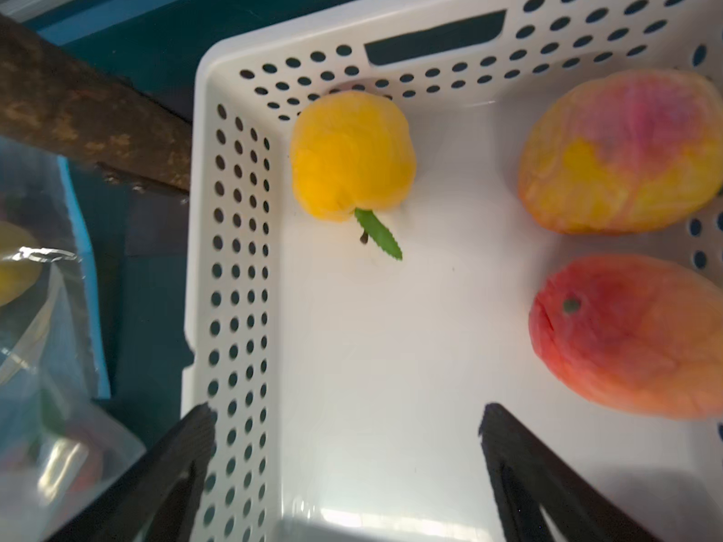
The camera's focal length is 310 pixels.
### If the gripper's fingertips can go 6.4 centimetres, is the yellow-and-pink fruit at pixel (627,152) too far away to reach in a straight line?
A: No
B: Yes
B

### The yellow fruit at pixel (352,154) stays put; if you carried the basket at pixel (236,279) there, would you move it right or left across the image?
A: left
B: right
B

### The red-orange fruit at pixel (639,336) stays put while the basket at pixel (236,279) is moved to it. Is that move closer to the camera or farther from the camera?
A: closer
B: farther
A

### To land on the red-orange fruit at pixel (639,336), should the yellow-and-pink fruit at pixel (627,152) move up or down on screen?
A: down
B: up
A

### Relative to the basket at pixel (236,279), which way is the red-orange fruit at pixel (639,336) in the photo: right or left?
A: left
B: right
B

### Would the fingertips stop short of being level with the yellow fruit at pixel (352,154) if the gripper moved 7 centimetres the way it points?
A: No
B: Yes
B

### Toward the basket at pixel (236,279), does the yellow fruit at pixel (352,154) need to move up or down in the image?
A: down
B: up
A

